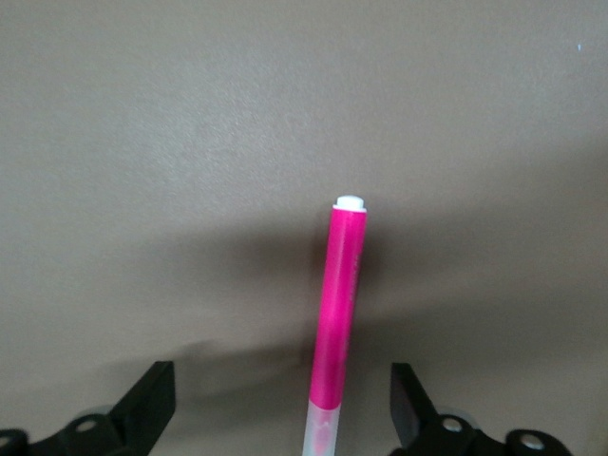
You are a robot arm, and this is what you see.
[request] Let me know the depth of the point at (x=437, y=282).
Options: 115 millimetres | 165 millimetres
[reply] 165 millimetres
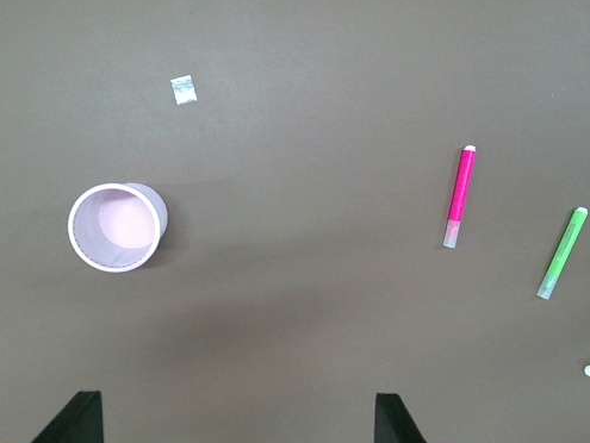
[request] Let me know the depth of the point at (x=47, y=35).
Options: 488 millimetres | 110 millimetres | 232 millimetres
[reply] 488 millimetres
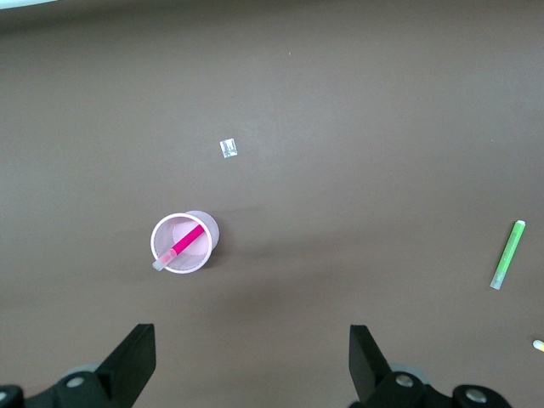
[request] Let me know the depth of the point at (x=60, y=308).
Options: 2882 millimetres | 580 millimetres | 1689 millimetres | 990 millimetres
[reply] 580 millimetres
